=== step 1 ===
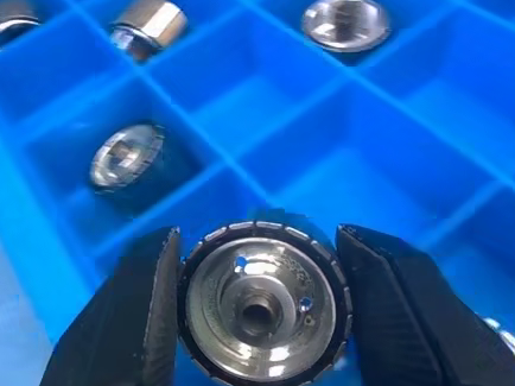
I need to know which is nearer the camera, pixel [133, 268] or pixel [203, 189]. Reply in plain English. That would be pixel [133, 268].
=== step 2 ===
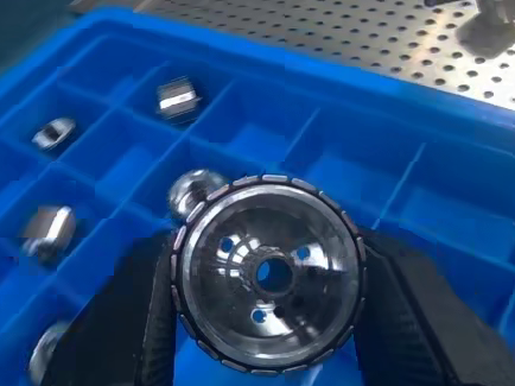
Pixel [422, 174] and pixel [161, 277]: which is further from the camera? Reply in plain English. Pixel [422, 174] is deeper.
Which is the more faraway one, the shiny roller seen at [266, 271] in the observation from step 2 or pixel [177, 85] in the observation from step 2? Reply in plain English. The more distant is pixel [177, 85] in the observation from step 2.
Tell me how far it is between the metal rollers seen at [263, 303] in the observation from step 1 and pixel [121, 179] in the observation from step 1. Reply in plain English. My estimate is 8.3 cm.
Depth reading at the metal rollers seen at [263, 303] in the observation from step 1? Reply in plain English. That's 8.8 cm.
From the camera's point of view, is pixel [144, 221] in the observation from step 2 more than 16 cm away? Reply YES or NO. YES.
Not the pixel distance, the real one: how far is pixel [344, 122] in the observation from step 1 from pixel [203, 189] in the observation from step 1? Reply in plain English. That's roughly 5.7 cm.
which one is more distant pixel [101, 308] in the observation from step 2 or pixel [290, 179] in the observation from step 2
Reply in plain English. It's pixel [290, 179] in the observation from step 2.
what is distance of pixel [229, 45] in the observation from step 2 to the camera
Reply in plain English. Close to 25.5 cm.
